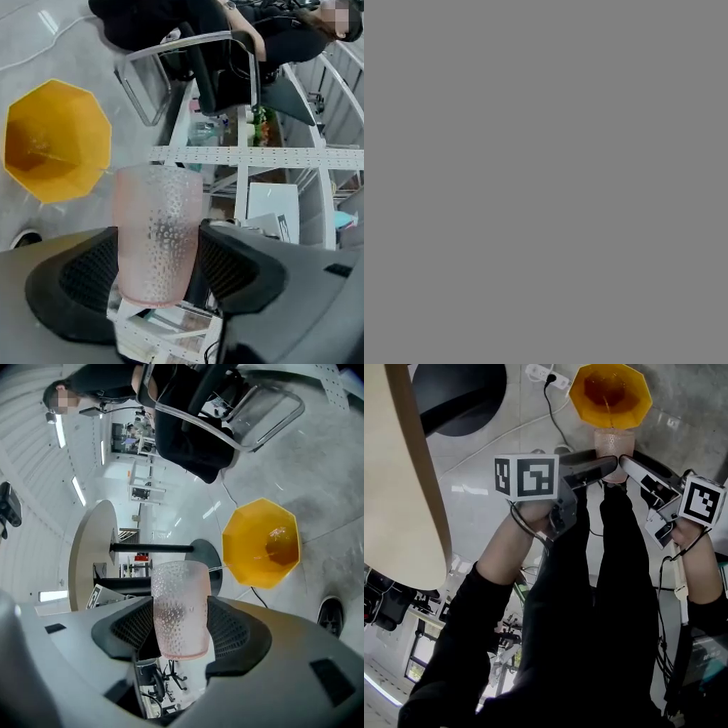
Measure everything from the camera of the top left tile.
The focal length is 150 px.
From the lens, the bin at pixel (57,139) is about 35.1cm away.
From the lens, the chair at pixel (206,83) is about 61.4cm away.
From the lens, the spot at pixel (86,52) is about 43.9cm away.
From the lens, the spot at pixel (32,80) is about 28.9cm away.
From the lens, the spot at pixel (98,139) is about 32.1cm away.
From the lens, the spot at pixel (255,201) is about 77.2cm away.
